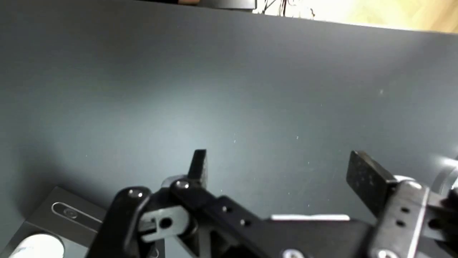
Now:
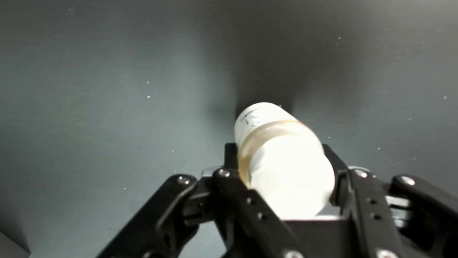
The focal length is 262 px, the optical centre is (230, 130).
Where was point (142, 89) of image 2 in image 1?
[231, 138]
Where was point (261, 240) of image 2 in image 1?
on the gripper
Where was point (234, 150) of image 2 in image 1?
on the gripper
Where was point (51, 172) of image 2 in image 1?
hidden
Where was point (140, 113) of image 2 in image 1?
[229, 150]
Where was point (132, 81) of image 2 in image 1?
[226, 134]
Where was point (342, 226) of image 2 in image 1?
on the gripper
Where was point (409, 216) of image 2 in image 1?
on the gripper
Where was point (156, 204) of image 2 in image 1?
on the gripper
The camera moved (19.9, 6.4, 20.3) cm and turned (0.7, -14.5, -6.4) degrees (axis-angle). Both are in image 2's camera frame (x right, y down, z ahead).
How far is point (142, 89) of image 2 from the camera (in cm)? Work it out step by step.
Same point in image 1: (231, 138)
Lens distortion: small
Without the rotation = (231, 138) rotated by (-0.7, 14.5, 6.4) degrees = (298, 145)
Parallax in x = 298 - 142 = 156 px
Pixels from centre = 298 - 230 = 68 px
Depth = (focal length * move right - pixels from centre * move ahead) / parallax = (262 * 19.9 - 68 * 20.3) / 156 = (5213.8 - 1380.4) / 156 = 3833.4 / 156 = 24.6 cm
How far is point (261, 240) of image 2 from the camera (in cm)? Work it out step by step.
Same point in image 1: it moves with the camera, so can't triangulate
Estimated depth: about 7.5 cm
